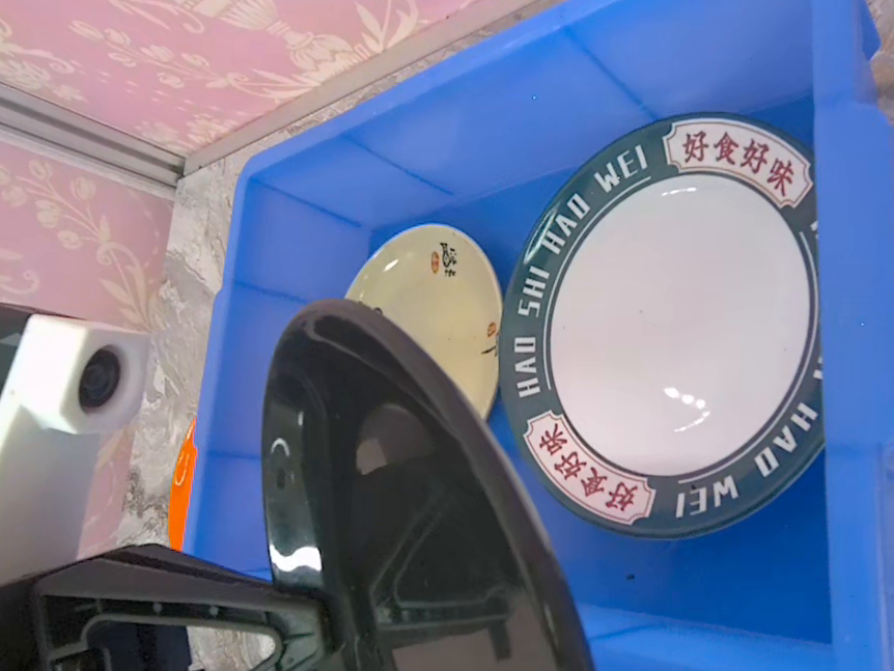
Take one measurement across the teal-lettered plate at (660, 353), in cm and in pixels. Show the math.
Real span: about 17.9 cm
Edges: (652, 124), (665, 537)
Apparent span = sqrt((665 - 652)^2 + (537 - 124)^2) = 413 px
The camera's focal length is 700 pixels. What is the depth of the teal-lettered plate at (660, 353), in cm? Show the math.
Distance from the camera = focal length * real span / apparent span = 700 * 17.9 / 413 = 30.3 cm
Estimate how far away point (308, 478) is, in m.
0.189
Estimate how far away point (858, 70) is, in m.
0.208
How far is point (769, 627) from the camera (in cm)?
27.5
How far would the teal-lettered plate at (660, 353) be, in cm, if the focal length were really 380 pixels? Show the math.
Distance from the camera = focal length * real span / apparent span = 380 * 17.9 / 413 = 16.5 cm
